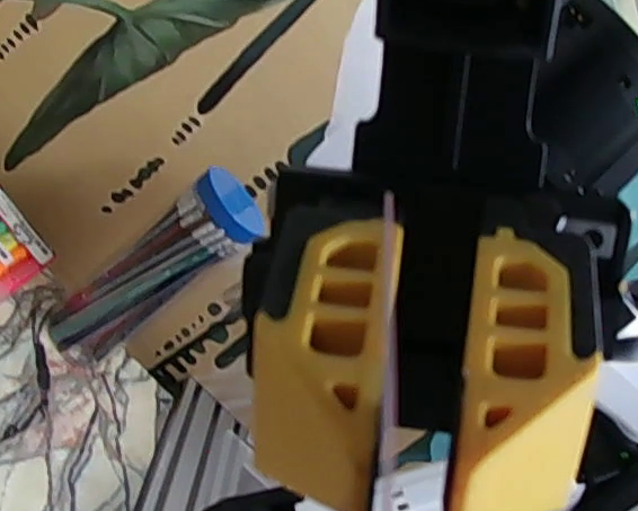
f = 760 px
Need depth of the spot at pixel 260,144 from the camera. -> approximately 701 mm
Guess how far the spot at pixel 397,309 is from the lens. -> approximately 199 mm
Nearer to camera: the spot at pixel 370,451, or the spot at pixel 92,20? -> the spot at pixel 370,451
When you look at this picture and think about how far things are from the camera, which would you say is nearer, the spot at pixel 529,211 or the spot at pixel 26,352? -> the spot at pixel 529,211
